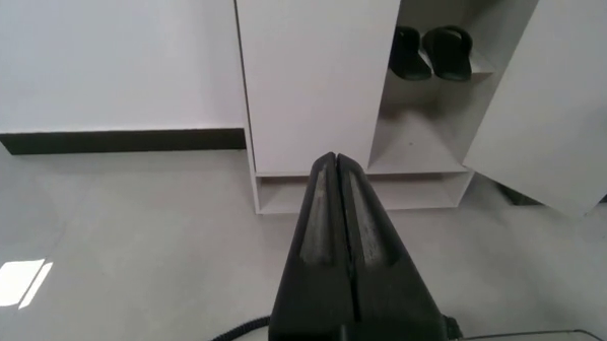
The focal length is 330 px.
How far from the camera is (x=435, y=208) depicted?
88.8cm

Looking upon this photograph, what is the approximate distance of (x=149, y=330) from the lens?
62.5cm

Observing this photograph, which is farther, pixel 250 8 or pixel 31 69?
pixel 31 69

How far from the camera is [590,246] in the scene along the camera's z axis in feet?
2.747

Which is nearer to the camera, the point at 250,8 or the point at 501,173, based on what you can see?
the point at 250,8

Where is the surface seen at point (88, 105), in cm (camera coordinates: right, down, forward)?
(-56.1, -17.1, 86.9)

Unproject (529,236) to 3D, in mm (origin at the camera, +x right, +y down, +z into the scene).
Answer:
(598, 176, 849)

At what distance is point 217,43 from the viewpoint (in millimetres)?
802

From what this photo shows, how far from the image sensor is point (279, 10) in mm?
555

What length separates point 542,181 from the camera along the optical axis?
2.327 feet

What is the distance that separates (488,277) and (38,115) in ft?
3.941

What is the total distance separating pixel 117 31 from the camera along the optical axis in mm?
762

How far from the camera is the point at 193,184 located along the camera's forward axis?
0.893 m

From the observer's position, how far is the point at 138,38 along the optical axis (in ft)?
2.542

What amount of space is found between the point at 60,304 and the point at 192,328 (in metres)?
0.266

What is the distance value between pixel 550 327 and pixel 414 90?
65.8 cm

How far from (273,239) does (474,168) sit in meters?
0.511

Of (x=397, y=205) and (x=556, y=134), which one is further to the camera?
(x=397, y=205)

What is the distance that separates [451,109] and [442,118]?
0.148 feet

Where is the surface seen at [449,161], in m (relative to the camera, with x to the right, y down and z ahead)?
(0.358, -0.021, 0.802)

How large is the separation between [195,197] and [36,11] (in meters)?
0.525
